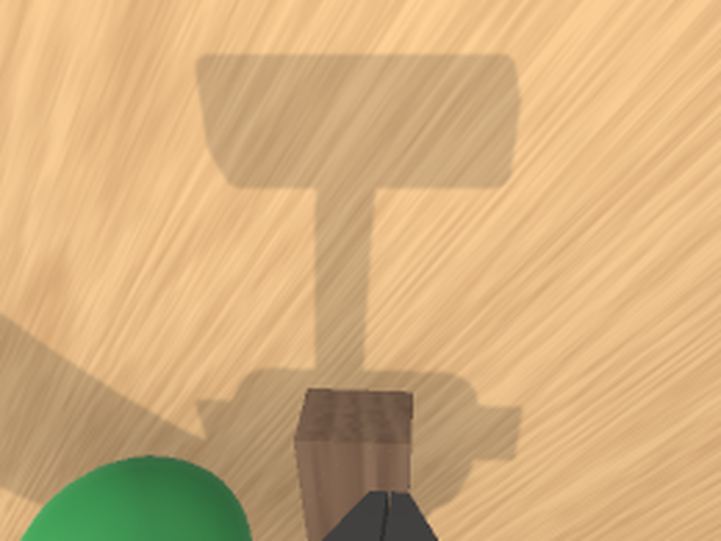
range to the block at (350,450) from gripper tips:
5.4 cm
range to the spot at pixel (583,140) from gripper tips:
9.9 cm
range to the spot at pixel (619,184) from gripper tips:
9.9 cm
